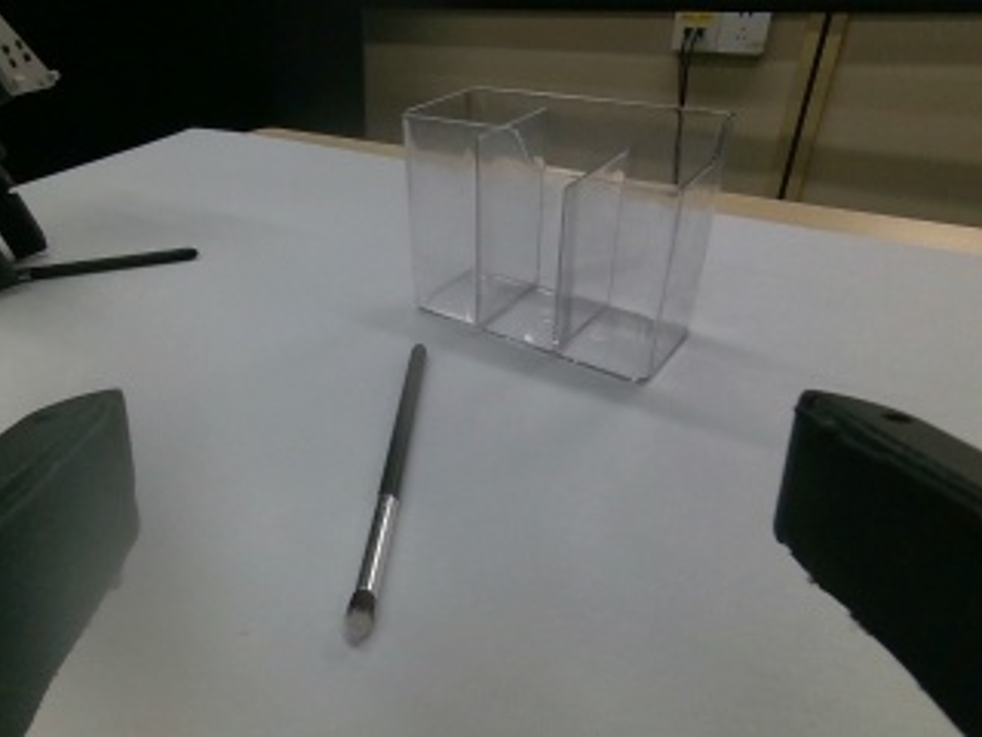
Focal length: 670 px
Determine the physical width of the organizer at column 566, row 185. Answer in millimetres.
130 millimetres.
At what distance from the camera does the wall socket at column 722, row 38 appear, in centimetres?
129.0 centimetres.
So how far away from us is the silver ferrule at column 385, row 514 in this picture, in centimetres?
22.6 centimetres.
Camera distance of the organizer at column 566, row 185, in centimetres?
26.0 centimetres.
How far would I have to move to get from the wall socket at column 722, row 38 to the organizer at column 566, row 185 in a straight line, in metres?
1.308 metres.
